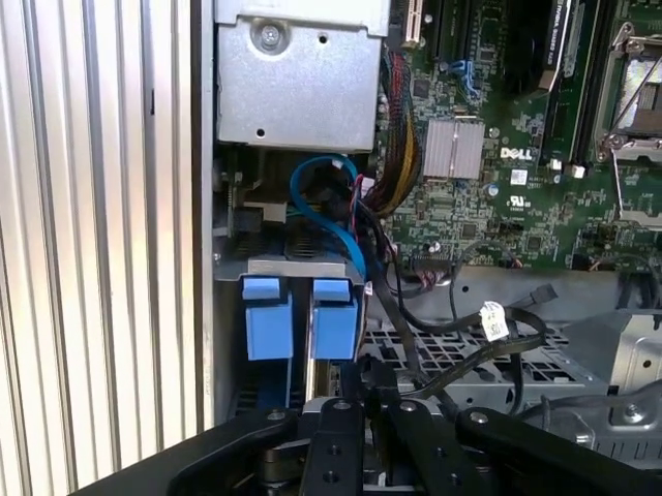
> Checking: how far is pixel (98, 253) from my camera right now?
The depth is 33.0 cm.
> camera to pixel (391, 203) distance pls
Estimated at 25.2 cm.
> For this image, determine the depth of pixel (142, 138).
Roughly 31.4 cm.
> Depth check: is pixel (365, 107) in front of pixel (405, 465) from the camera's point of view?
nope
> For the log: distance between pixel (405, 465) and pixel (142, 138)?
It's about 30.5 cm.
> What is the depth value of pixel (388, 202)?
Looks like 25.1 cm.
> Camera distance of pixel (402, 248)?
I'd say 32.8 cm.
